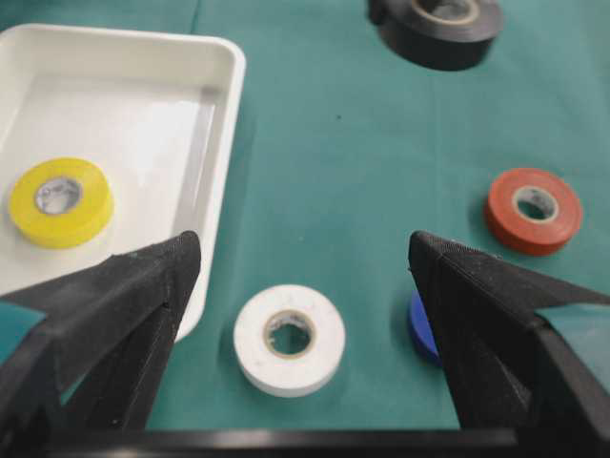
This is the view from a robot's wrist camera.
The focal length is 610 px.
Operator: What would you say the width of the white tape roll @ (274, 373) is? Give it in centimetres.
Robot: 7.6 centimetres
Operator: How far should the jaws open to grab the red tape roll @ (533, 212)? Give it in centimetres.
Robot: 7.3 centimetres
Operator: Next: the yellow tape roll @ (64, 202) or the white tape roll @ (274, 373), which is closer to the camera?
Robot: the white tape roll
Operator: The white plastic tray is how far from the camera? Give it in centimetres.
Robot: 54.3 centimetres
